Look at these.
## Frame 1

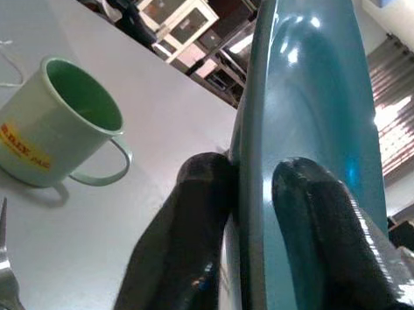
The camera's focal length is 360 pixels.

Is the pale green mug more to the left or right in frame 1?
left
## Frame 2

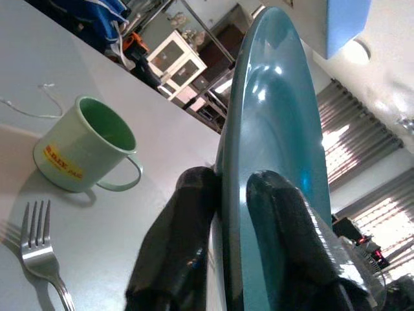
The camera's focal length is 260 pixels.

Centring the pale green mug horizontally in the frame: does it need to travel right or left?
right
